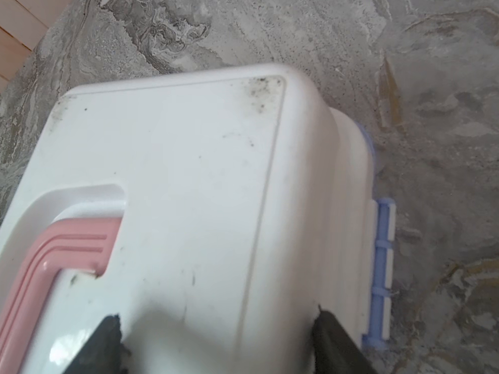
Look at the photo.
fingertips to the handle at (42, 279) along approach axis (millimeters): 33
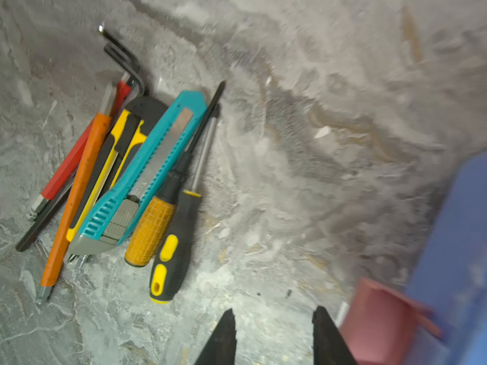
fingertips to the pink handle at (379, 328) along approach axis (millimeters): 12
